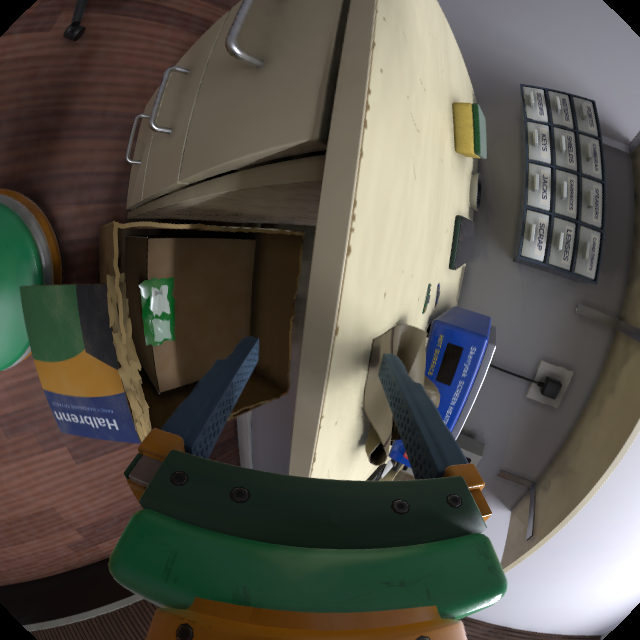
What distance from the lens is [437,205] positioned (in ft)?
0.680

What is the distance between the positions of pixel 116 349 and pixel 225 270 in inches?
12.02

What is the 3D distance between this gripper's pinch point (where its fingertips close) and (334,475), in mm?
119

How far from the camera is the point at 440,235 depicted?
238mm

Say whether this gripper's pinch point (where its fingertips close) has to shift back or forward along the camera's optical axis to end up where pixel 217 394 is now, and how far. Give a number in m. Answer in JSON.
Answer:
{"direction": "back", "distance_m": 0.068}

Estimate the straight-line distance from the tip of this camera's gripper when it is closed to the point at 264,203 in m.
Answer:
0.199

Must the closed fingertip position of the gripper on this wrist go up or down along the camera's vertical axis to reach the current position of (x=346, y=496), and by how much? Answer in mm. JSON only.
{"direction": "down", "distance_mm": 17}

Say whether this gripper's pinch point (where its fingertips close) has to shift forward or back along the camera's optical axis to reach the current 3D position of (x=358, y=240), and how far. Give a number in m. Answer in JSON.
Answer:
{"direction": "back", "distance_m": 0.048}

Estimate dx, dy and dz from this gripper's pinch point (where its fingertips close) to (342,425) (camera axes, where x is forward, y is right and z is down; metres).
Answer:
(0.006, 0.016, 0.050)

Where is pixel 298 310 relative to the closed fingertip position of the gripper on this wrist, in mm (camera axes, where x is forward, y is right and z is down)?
(591, -64, -53)

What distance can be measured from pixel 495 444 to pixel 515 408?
0.335 ft

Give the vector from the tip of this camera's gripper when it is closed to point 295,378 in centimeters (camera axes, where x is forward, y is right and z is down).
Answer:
(64.9, -7.9, 16.5)

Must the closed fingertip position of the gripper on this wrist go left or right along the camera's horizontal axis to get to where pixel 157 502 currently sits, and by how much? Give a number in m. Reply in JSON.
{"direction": "left", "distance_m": 0.035}

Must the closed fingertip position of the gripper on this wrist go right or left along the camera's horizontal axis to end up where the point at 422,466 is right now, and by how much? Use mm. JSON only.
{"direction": "right", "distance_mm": 39}

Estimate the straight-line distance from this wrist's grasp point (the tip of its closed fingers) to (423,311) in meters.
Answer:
0.140

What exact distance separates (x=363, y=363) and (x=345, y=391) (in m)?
0.022

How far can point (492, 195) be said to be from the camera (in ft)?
1.258

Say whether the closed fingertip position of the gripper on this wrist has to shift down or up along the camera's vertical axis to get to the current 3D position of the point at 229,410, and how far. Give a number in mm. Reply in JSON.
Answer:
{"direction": "down", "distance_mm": 17}

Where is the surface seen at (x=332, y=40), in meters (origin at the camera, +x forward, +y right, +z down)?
(0.091, 0.008, -0.173)

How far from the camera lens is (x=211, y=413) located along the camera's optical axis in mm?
86
